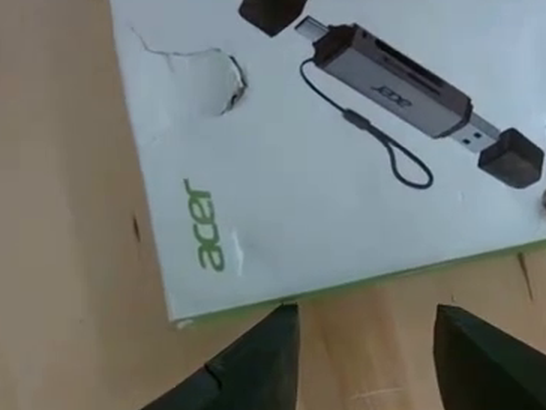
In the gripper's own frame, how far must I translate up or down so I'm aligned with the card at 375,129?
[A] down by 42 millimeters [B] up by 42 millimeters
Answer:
[B] up by 42 millimeters
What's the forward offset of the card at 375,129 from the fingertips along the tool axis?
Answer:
15 millimeters
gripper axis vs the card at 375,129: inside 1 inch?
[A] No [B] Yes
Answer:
[A] No
